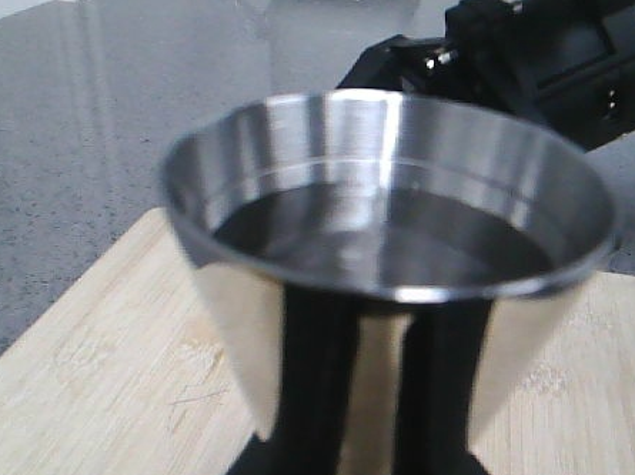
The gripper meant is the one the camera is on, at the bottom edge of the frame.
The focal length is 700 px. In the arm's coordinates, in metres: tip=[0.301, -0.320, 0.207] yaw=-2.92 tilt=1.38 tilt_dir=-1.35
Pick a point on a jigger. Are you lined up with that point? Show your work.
Jigger: at (390, 247)
Spot straight below the gripper: (355, 462)
Error right in the picture ≈ 0.004 m
Error up in the picture ≈ -0.001 m
Picture right, in the arm's axes = (cos(yaw), sin(yaw)) = (cos(-2.92), sin(-2.92)) = (-0.976, -0.220)
Picture up, in the arm's axes = (-sin(yaw), cos(yaw)) = (0.220, -0.976)
Move = error right × picture right + error up × picture up = 0.004 × (-0.976, -0.220) + (-0.001) × (0.220, -0.976) = (-0.004, 0.000) m
Target = tip + move = (0.301, -0.320) + (-0.004, 0.000) = (0.297, -0.320) m
Distance to move = √((-0.004)² + 0.000²) = 0.004 m
Lined up (within 0.02 m)? 0.004 < 0.02, so yes
